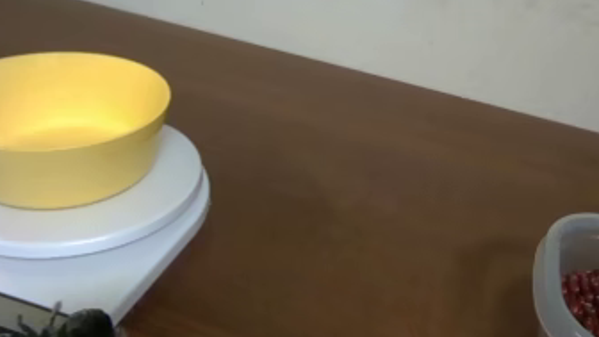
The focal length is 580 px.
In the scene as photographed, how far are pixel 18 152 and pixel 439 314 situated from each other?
23.9cm

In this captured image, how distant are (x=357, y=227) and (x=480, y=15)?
0.289 m

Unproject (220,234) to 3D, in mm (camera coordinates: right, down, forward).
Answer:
(-49, 42, 390)

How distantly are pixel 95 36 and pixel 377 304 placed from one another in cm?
45.1

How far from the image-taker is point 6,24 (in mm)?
651

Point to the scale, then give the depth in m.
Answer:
[139,214], 0.342 m

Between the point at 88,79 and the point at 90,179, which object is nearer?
the point at 90,179

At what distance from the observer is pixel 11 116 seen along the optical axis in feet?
1.269

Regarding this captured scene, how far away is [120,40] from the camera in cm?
64.8

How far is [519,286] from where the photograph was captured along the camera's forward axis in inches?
14.42

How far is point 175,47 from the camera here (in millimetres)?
644

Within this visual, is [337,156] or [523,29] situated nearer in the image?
[337,156]

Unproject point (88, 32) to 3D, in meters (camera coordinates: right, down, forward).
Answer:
(-0.220, -0.145, 0.652)

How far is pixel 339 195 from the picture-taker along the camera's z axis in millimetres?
437

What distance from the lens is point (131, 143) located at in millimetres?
327

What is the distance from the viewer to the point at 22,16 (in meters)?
0.671

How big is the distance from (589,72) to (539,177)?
0.489ft

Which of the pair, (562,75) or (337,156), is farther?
(562,75)
